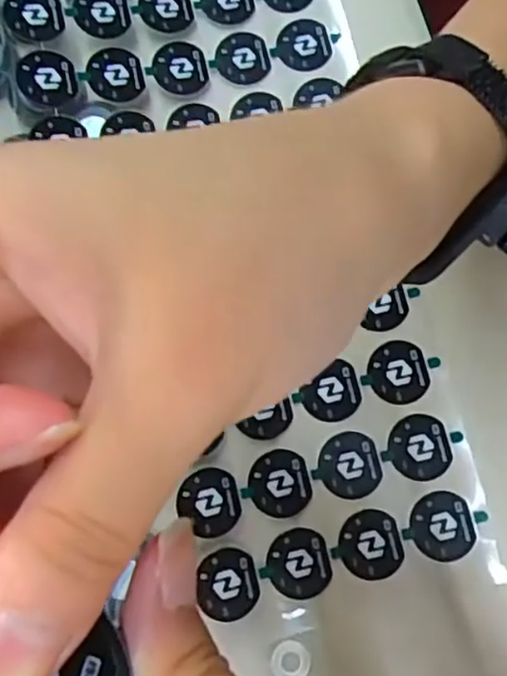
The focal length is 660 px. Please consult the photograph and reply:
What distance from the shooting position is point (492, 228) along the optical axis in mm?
150

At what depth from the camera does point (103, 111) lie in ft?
0.862

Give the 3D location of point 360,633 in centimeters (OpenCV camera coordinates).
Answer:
(3.9, 10.7, 24.8)

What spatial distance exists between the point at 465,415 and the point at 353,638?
91mm

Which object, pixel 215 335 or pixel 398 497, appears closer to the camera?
pixel 215 335

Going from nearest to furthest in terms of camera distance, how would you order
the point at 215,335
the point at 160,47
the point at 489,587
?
1. the point at 215,335
2. the point at 489,587
3. the point at 160,47

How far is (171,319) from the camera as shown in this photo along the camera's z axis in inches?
3.52

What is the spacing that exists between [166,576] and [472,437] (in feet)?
0.567

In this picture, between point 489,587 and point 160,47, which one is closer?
point 489,587

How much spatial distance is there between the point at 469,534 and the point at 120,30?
0.800ft

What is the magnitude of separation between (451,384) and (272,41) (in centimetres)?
16.2

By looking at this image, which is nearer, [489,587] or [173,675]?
[173,675]

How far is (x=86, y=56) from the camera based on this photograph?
265 millimetres

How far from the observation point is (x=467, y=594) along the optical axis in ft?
0.811

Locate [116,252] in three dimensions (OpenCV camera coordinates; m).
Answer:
(-0.019, -0.012, 0.091)

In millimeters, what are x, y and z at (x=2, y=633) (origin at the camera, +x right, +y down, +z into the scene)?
(-32, 37, 88)

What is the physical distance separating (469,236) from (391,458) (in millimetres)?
122

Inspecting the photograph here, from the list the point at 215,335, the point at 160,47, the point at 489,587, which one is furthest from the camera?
the point at 160,47

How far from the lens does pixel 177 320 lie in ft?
0.294

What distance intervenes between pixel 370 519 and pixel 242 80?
7.31 inches

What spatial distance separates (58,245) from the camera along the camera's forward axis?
0.302 ft

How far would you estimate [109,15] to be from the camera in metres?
0.268

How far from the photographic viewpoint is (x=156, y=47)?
27.1cm
